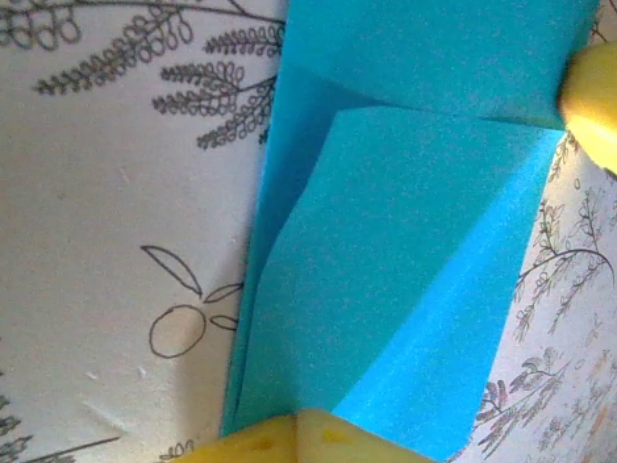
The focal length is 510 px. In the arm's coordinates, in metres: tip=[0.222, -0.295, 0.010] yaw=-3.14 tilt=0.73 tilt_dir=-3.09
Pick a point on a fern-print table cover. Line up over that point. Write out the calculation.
Fern-print table cover: pixel (66, 88)
Where the gripper would land: (292, 435)
Error right in the image ≈ -0.030 m
Error up in the image ≈ 0.064 m
Image right, in the arm's axes = (cos(yaw), sin(yaw)) = (cos(-3.14), sin(-3.14)) = (-1.000, -0.002)
Image up, in the arm's axes = (-sin(yaw), cos(yaw)) = (0.002, -1.000)
Move = error right × image right + error up × image up = -0.030 × (-1.000, -0.002) + 0.064 × (0.002, -1.000) = (0.030, -0.064) m
Target = tip + move = (0.222, -0.295) + (0.030, -0.064) = (0.252, -0.359) m
Length of the move = √(0.030² + (-0.064)²) = 0.071 m
Already lined up (within 0.02 m)? 0.071 ≥ 0.02, so no
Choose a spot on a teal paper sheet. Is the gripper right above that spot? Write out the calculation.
Teal paper sheet: pixel (461, 25)
Where the gripper would land: (292, 435)
Error right in the image ≈ 0.038 m
Error up in the image ≈ 0.069 m
Image right, in the arm's axes = (cos(yaw), sin(yaw)) = (cos(-3.14), sin(-3.14)) = (-1.000, -0.002)
Image up, in the arm's axes = (-sin(yaw), cos(yaw)) = (0.002, -1.000)
Move = error right × image right + error up × image up = 0.038 × (-1.000, -0.002) + 0.069 × (0.002, -1.000) = (-0.038, -0.069) m
Target = tip + move = (0.222, -0.295) + (-0.038, -0.069) = (0.184, -0.364) m
Length of the move = √((-0.038)² + (-0.069)²) = 0.079 m
Lined up (within 0.02 m)? 0.079 ≥ 0.02, so no
